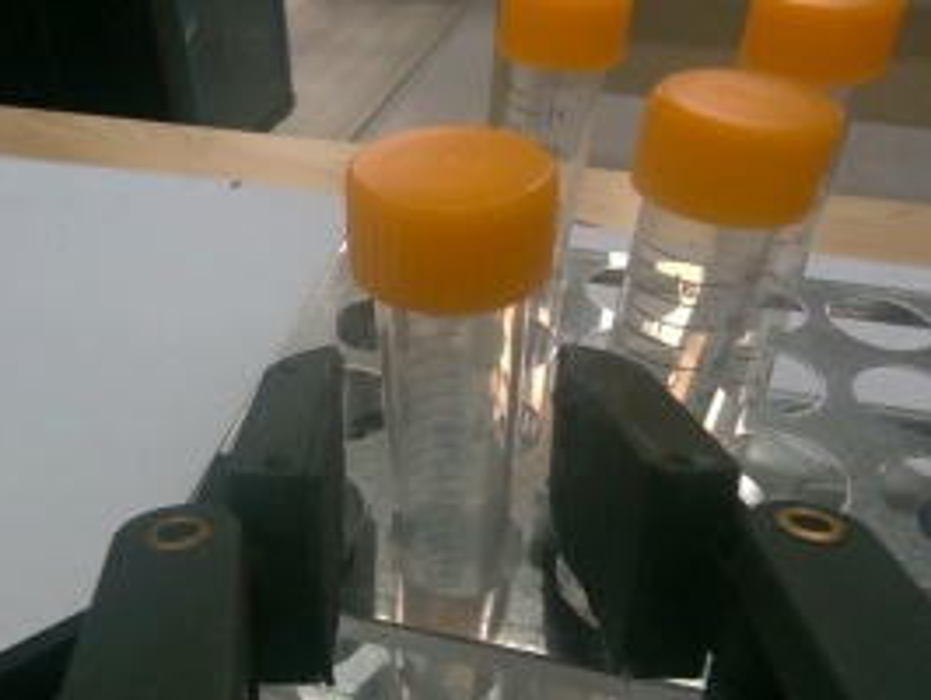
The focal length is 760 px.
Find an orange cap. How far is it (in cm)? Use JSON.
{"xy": [449, 187], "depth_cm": 6.9}
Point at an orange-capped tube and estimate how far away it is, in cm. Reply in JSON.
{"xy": [820, 43], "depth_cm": 11.0}
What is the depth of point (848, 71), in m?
0.111
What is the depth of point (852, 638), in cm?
5.7
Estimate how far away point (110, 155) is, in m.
0.421
